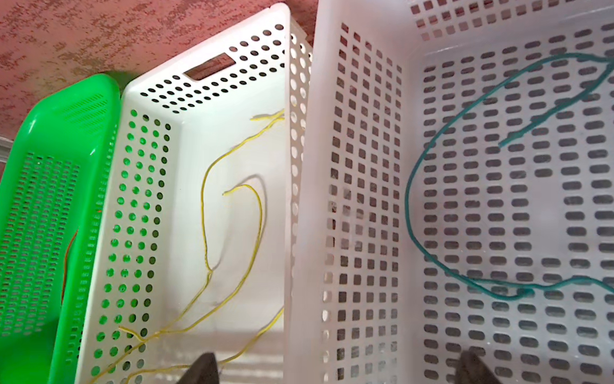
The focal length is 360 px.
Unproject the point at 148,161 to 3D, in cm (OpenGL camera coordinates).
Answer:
(-19.3, 3.7, -45.3)

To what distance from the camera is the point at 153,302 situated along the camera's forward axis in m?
0.43

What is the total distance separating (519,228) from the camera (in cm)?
24.5

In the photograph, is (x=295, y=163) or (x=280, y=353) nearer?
(x=295, y=163)

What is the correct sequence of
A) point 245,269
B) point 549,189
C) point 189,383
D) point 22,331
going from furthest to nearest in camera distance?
point 22,331 → point 245,269 → point 549,189 → point 189,383

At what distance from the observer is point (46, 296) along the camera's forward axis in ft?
1.88

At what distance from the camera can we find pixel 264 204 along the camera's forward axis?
38.4 cm

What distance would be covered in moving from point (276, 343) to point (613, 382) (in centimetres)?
25.0

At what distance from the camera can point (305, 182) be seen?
228 mm

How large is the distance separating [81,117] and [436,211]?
1.728 ft

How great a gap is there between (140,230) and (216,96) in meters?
0.17

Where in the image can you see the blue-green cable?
(408,214)

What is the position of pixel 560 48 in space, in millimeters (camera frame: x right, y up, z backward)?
(187, 99, -247)

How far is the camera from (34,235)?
56.6cm

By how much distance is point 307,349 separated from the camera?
0.21 m

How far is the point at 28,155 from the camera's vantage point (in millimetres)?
568

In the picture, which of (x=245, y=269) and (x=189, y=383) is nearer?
(x=189, y=383)

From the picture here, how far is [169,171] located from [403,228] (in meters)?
0.32
